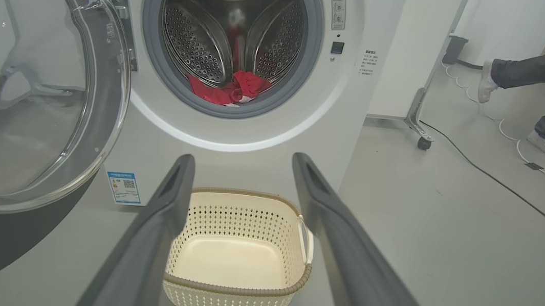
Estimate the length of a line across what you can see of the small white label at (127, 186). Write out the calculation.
Real size ≈ 6.6 cm
Endpoints: (111, 190), (137, 185)
Size in pixels = √((137 - 111)² + (190 - 185)²) = 26 px
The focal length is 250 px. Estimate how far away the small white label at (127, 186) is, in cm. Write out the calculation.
Distance = focal length · real size / size in pixels = 250 · 6.6 / 26 = 63.5 cm
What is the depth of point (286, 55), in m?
0.499
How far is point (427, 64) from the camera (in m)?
1.082
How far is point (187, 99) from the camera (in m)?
0.527
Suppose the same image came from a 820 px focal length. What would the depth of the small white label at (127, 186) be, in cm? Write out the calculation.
Distance = focal length · real size / size in pixels = 820 · 6.6 / 26 = 208.2 cm
